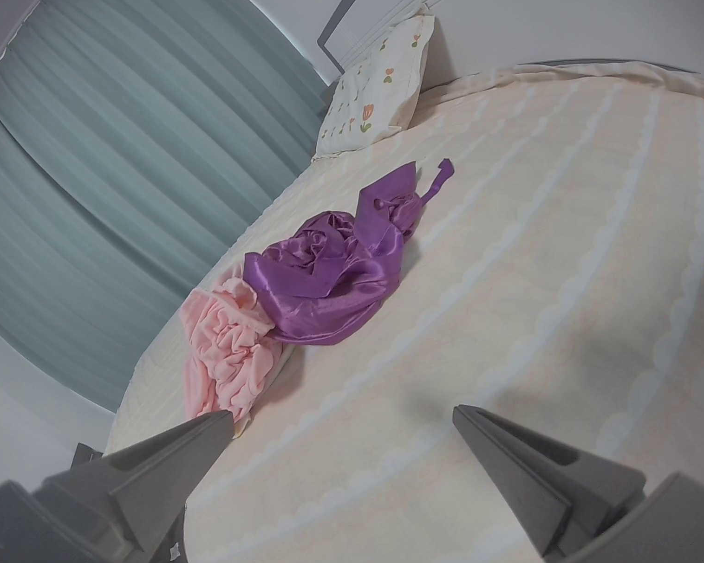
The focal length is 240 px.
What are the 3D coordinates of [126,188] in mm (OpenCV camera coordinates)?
(-1305, -565, 1014)

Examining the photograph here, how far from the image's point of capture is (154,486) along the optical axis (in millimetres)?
37

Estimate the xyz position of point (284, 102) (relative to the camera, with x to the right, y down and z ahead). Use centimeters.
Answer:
(-37.8, -105.1, 119.1)

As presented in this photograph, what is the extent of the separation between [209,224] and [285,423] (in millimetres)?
1442

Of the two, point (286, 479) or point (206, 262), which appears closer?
point (286, 479)

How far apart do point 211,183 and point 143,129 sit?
533 millimetres

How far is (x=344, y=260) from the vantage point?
28.1 centimetres

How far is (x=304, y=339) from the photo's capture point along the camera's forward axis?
0.821 ft

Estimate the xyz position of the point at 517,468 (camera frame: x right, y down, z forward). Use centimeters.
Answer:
(4.9, 5.3, 5.0)

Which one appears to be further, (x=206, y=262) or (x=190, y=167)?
(x=206, y=262)

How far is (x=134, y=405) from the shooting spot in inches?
25.75

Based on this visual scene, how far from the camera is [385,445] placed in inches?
5.91

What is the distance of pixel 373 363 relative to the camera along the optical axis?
0.671 feet

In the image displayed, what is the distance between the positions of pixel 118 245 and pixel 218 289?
1.590 meters

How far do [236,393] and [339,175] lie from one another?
1.868 ft

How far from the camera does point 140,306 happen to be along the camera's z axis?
130.7 cm

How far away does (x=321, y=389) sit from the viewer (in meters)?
0.220

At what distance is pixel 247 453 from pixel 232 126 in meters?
1.512

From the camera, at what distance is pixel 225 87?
101.6cm

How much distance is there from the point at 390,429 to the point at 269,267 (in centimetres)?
20.0

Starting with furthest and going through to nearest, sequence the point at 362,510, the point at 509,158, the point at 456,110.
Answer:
the point at 456,110, the point at 509,158, the point at 362,510

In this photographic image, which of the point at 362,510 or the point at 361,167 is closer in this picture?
the point at 362,510

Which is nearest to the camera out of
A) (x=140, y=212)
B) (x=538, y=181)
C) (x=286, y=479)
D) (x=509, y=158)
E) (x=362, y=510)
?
(x=362, y=510)
